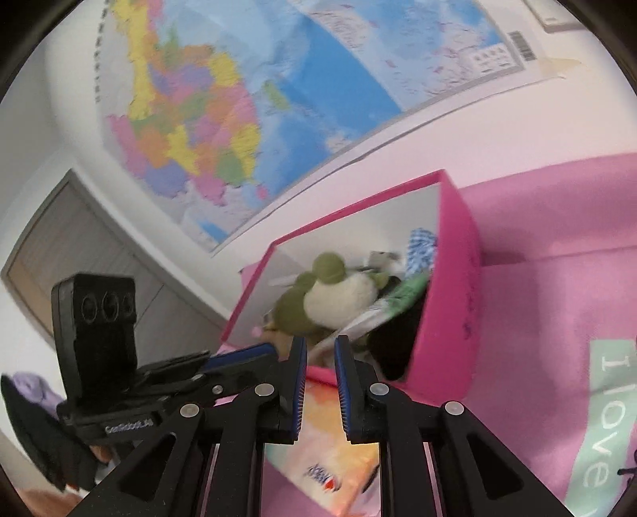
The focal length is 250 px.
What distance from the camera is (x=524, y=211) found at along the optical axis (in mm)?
163

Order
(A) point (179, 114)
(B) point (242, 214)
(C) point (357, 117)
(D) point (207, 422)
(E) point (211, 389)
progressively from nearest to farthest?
1. (D) point (207, 422)
2. (E) point (211, 389)
3. (C) point (357, 117)
4. (A) point (179, 114)
5. (B) point (242, 214)

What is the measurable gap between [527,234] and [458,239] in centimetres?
9.5

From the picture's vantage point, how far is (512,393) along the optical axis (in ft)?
0.385

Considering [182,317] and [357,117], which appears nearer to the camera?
[357,117]

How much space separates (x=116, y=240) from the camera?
1.095 metres

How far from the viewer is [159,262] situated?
1.261 m

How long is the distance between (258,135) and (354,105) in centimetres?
14.6

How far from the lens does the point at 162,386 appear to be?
4.24 inches

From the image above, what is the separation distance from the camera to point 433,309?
0.383 feet

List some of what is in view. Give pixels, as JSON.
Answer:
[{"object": "door", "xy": [60, 247]}]

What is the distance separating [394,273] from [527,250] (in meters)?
0.145

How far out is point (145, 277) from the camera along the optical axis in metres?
1.202

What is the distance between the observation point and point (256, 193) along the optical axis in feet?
1.312

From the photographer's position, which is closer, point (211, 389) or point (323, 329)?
point (211, 389)

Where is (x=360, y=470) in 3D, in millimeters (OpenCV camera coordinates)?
(25, 116, 114)

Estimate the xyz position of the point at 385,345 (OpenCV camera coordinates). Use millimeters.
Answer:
(49, 50, 175)

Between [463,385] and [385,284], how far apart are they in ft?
0.361
